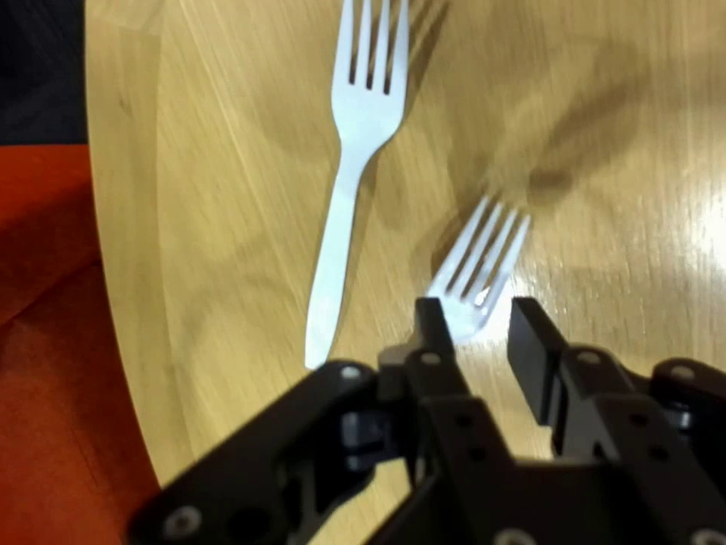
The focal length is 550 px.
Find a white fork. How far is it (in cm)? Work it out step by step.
Pixel: (467, 312)
Endpoints: (446, 256), (503, 285)
Size in the image = sqrt((503 - 446)^2 + (285 - 256)^2) = 64 px
Actual size: about 2.3 cm
Distance = focal length * actual size / size in the image = 550 * 2.3 / 64 = 19.8 cm
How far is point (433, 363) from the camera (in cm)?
12.5
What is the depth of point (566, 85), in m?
0.17
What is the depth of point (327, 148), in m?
0.20
